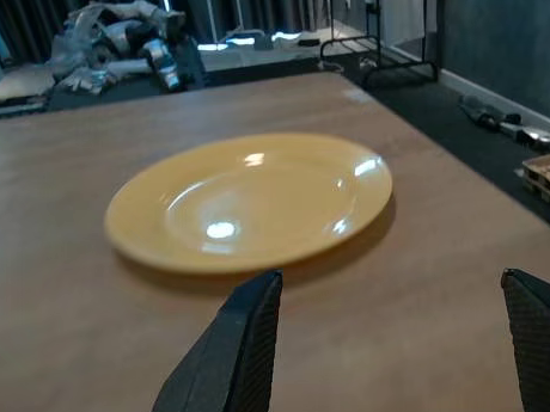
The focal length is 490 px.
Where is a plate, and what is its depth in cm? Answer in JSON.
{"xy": [243, 223], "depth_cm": 33.0}
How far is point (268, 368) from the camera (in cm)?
8.9
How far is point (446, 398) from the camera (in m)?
0.21
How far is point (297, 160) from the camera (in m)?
0.41
